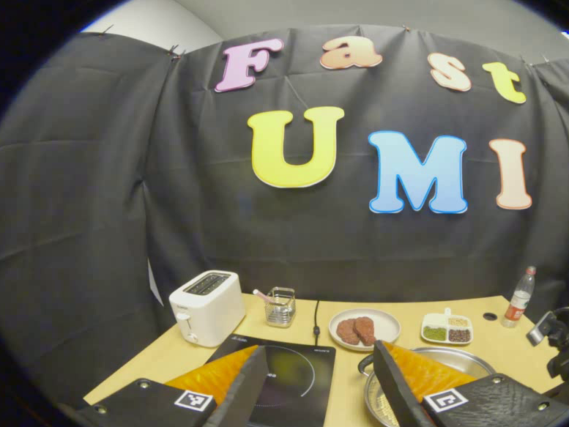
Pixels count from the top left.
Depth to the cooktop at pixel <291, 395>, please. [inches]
It's about 12.6 in away.
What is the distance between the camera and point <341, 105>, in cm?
It's roughly 77.6 cm from the lens.
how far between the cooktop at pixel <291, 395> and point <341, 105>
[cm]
Roughly 99.1 cm in a straight line.
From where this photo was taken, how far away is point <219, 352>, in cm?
46.7 cm or so.
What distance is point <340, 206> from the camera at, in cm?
The camera is 81.2 cm from point <340, 206>.
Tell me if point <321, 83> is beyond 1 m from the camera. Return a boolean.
False
